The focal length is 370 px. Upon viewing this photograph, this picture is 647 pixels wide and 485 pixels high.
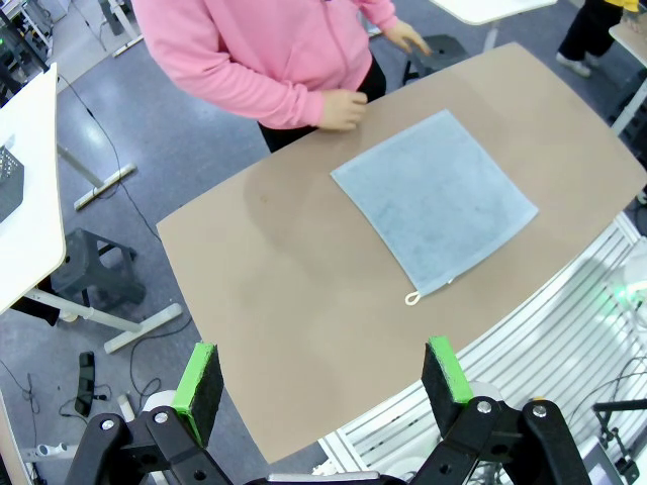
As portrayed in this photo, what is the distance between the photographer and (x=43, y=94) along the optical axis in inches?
46.03

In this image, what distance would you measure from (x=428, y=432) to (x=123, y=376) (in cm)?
153.9

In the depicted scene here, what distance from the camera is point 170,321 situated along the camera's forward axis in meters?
1.688

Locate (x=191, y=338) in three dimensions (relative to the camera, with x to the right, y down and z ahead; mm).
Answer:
(-627, 428, 1648)

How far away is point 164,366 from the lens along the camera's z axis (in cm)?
160.4

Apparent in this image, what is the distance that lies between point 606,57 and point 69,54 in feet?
16.549

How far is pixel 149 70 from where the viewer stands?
240.7 centimetres

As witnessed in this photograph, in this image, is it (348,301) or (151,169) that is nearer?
(348,301)

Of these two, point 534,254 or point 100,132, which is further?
point 100,132

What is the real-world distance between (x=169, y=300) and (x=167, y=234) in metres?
1.022

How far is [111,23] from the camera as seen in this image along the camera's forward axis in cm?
261.7

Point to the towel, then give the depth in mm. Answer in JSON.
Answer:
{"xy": [434, 197], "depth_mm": 765}

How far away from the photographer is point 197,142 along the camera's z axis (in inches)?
80.52

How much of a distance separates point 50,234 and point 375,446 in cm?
104.7

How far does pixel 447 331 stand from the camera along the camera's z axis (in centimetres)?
66.4

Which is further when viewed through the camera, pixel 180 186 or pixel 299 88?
pixel 180 186

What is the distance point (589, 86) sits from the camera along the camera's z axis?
1892mm

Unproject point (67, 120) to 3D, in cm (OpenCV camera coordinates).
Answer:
(-209.9, -106.2, 236.8)
